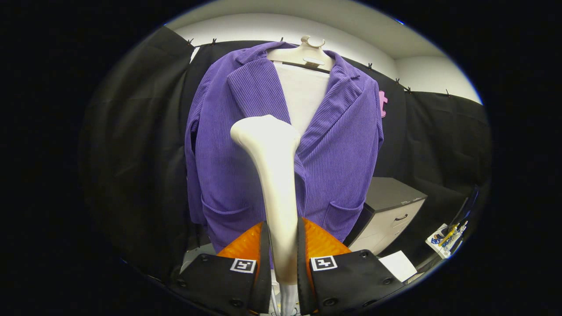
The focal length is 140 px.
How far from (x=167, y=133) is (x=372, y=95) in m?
1.103

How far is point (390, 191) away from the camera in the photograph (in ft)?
1.696

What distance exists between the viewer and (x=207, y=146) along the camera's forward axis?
0.747ft

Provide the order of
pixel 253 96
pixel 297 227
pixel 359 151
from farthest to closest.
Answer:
pixel 359 151, pixel 253 96, pixel 297 227

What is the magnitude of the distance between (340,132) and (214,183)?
26.9cm

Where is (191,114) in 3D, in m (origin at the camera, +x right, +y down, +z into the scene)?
(-0.180, -0.109, 0.221)

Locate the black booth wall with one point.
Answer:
(140, 132)

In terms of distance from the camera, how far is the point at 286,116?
243 mm

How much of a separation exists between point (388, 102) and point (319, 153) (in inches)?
54.01

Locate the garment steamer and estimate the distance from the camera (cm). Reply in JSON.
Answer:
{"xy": [275, 175], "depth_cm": 13.3}

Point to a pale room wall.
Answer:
[351, 40]

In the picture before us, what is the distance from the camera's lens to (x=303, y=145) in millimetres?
259

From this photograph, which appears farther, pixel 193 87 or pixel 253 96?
pixel 193 87

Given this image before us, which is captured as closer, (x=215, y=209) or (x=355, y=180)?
(x=215, y=209)

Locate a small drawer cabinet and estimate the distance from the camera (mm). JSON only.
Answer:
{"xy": [391, 211], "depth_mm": 385}

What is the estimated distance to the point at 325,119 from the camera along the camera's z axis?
255 millimetres

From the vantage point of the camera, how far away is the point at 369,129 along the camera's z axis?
0.293 meters

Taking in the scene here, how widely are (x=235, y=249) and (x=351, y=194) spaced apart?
0.295m

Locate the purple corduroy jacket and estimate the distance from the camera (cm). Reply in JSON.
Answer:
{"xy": [342, 149], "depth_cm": 28.1}

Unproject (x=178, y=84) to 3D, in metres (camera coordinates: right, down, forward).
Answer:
(-0.753, -0.643, 0.646)

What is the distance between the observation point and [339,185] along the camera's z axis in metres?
0.292

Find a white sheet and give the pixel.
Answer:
(397,266)

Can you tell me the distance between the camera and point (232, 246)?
3.33 inches
